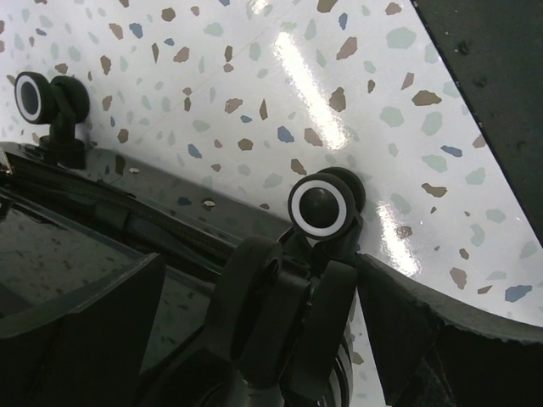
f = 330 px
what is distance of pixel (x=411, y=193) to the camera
11.0 inches
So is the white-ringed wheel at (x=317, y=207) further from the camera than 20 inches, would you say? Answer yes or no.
No
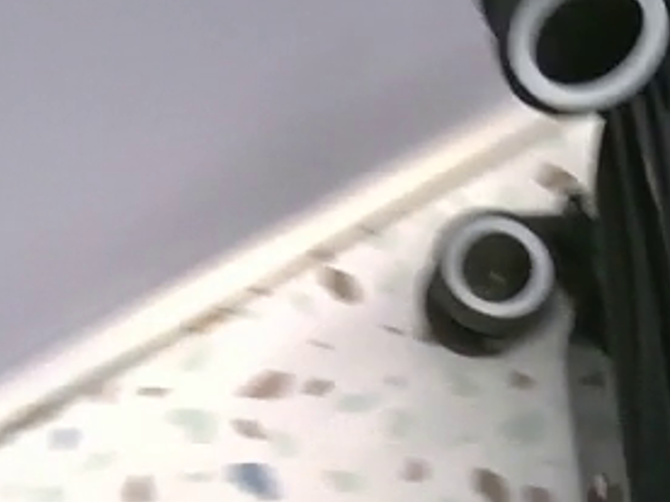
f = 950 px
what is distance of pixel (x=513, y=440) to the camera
16.1 inches
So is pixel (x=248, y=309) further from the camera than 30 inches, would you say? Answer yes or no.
No
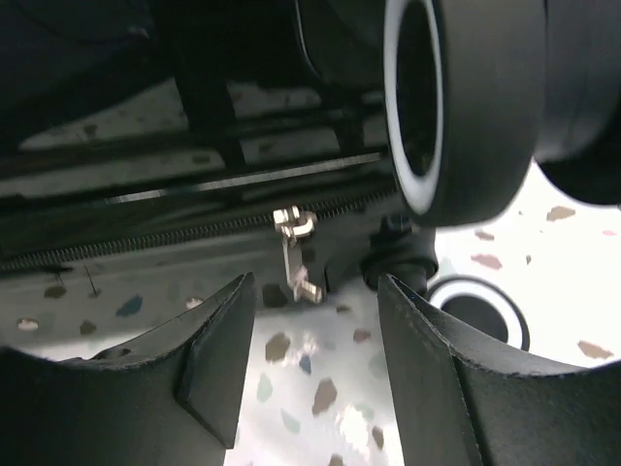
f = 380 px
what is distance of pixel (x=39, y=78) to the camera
4.6 inches
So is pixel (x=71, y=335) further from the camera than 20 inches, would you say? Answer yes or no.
No
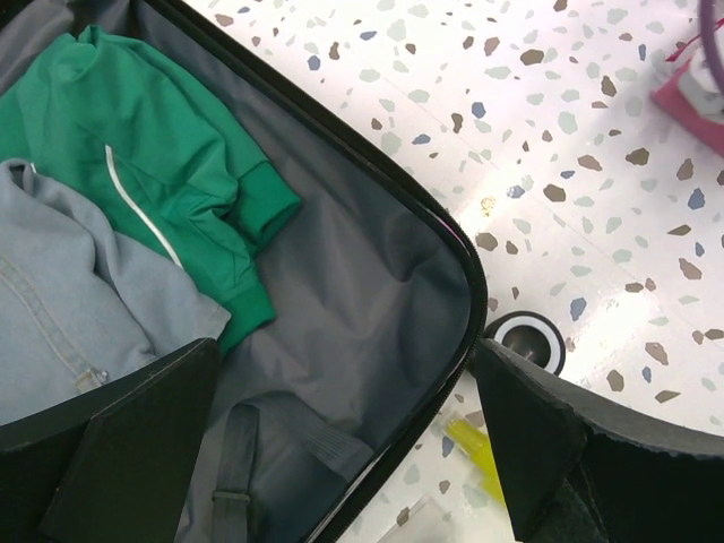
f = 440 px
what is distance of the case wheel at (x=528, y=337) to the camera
11.8 inches
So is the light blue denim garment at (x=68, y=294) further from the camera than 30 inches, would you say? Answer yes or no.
No
